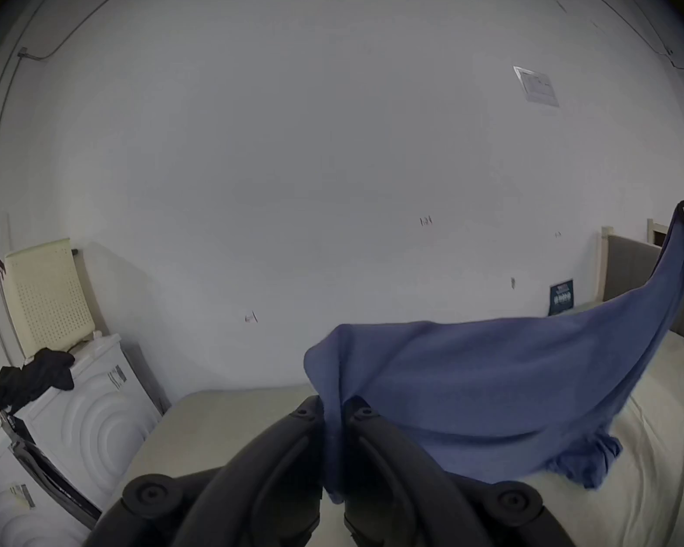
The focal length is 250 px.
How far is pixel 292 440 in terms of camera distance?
6.9cm

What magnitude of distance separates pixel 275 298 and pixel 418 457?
0.777m

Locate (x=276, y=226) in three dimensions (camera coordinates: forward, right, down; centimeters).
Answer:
(74.0, -20.0, -14.6)

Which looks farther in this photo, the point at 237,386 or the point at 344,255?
the point at 237,386

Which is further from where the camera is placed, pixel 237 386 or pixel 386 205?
pixel 237 386

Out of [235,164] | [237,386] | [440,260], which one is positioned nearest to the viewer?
[235,164]

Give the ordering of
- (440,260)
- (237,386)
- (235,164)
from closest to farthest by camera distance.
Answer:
(235,164)
(440,260)
(237,386)

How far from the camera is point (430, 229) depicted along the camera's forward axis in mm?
752

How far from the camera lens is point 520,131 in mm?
665

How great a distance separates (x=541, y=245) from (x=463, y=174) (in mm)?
442

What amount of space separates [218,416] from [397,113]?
44.98 inches

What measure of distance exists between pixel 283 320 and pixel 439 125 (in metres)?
0.833

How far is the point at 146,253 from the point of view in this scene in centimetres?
74.5

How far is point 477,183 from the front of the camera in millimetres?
716

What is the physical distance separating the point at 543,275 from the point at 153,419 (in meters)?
1.762

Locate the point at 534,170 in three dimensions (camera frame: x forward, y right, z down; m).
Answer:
(0.700, 0.719, -0.404)

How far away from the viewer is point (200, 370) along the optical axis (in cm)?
86.3

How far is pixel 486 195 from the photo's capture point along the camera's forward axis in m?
0.725

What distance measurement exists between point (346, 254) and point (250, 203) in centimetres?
34.1

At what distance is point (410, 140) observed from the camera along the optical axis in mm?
683

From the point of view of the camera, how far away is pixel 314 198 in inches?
28.44

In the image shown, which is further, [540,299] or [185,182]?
[540,299]

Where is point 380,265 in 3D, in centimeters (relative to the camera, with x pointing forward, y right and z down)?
(77.6, 12.1, -2.7)
